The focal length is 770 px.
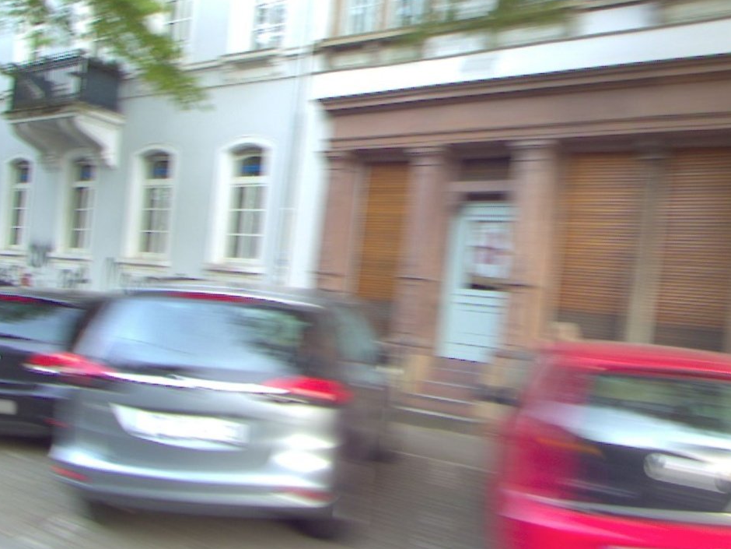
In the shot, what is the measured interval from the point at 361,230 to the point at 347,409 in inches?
312

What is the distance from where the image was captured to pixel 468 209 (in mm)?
11533

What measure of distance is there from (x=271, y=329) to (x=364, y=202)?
8.16 meters

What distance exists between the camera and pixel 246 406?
4.57m

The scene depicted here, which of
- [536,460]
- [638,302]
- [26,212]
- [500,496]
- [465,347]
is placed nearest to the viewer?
[536,460]

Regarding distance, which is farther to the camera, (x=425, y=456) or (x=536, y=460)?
(x=425, y=456)

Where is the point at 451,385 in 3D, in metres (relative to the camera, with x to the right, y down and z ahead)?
(1.25, 1.54, 10.99)

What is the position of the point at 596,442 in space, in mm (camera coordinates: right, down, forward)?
(1065, 742, 3392)

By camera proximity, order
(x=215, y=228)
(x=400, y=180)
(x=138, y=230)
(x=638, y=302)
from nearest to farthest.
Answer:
(x=638, y=302) → (x=400, y=180) → (x=215, y=228) → (x=138, y=230)

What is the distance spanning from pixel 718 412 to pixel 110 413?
3.40 metres

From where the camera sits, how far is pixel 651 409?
3.44 m

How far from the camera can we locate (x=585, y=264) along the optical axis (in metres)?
9.96

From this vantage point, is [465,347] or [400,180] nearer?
[465,347]

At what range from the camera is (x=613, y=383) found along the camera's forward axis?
354 cm

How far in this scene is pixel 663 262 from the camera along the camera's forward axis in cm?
925

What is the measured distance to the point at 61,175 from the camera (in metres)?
18.2

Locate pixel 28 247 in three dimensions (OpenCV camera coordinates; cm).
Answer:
(-762, -53, 1898)

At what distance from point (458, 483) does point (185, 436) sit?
11.1 feet

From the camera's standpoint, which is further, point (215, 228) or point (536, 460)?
point (215, 228)

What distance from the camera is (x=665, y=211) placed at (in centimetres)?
937

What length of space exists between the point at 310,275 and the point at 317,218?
2.96 ft

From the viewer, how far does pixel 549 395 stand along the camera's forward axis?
366cm

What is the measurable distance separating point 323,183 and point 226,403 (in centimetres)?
864
